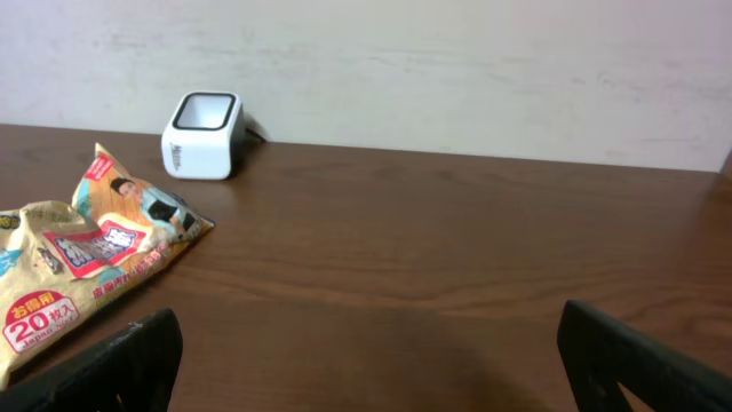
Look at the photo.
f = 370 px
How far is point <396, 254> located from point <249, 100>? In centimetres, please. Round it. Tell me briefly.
The vector from point <396, 254> to point <249, 100> has a length of 36 cm.
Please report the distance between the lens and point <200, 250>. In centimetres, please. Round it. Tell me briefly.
Point <200, 250> sits 37 cm from the camera.
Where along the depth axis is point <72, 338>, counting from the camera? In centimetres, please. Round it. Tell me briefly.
The estimated depth of point <72, 338> from the camera is 28 cm.
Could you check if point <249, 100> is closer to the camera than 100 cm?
yes
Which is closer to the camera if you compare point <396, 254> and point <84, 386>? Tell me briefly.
Looking at point <396, 254> and point <84, 386>, the camera sits closer to point <84, 386>.
